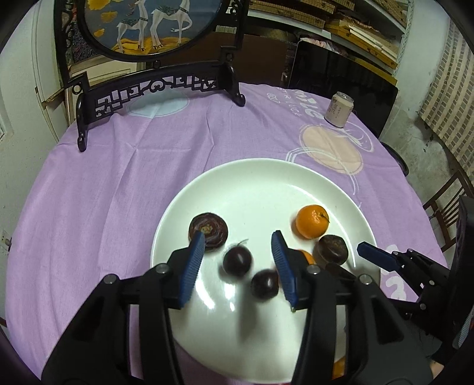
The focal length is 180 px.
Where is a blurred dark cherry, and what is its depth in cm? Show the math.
Pixel: (238, 261)
Edges: (222, 264), (252, 256)
Size in pixels = sqrt((252 - 222)^2 + (264 - 256)^2) = 31 px
Physical size: about 2.7 cm
Depth = focal length * physical size / size in pixels = 180 * 2.7 / 31 = 15.7 cm
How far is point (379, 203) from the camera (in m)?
0.266
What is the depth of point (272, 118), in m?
0.382
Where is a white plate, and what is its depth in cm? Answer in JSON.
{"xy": [261, 178], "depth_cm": 23.4}
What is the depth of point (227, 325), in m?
0.132
